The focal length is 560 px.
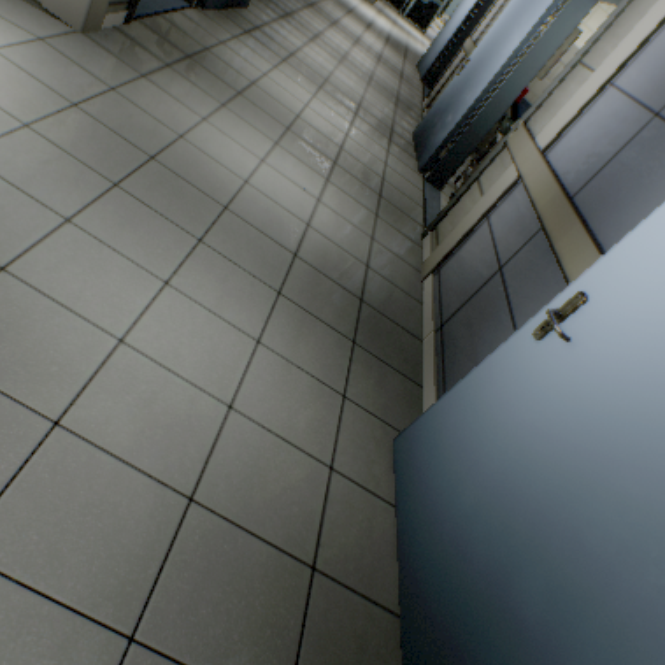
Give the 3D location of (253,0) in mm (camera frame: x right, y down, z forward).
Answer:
(-1119, -4390, 7986)

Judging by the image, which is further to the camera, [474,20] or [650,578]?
[474,20]

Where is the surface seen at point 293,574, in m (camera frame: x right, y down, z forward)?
(-0.14, 0.83, 1.83)

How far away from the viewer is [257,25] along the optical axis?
7.12 metres

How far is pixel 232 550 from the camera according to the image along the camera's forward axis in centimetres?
175

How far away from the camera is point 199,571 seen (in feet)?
5.34

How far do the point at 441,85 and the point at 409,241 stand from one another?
552 cm

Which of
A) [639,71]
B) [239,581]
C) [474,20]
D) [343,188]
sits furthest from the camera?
[474,20]

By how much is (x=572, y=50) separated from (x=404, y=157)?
3.91 m

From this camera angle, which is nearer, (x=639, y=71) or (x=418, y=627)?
(x=418, y=627)

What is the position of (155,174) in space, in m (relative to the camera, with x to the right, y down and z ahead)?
(-1.01, -0.87, 3.17)

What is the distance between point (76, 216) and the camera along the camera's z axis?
2490mm

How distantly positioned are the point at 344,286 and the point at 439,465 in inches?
63.6

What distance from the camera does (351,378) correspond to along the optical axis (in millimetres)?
2911

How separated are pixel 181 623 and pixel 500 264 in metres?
2.68

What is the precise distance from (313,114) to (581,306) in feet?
14.6

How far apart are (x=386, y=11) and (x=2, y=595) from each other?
1973cm

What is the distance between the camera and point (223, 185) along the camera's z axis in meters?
3.59

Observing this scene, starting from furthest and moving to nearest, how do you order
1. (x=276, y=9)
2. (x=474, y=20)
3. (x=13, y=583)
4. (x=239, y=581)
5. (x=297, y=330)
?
(x=474, y=20) → (x=276, y=9) → (x=297, y=330) → (x=239, y=581) → (x=13, y=583)

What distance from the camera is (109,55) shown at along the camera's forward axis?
13.0 feet

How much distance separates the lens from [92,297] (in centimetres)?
219

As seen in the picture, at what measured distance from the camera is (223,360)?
2401mm

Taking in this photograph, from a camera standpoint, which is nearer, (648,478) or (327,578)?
(648,478)
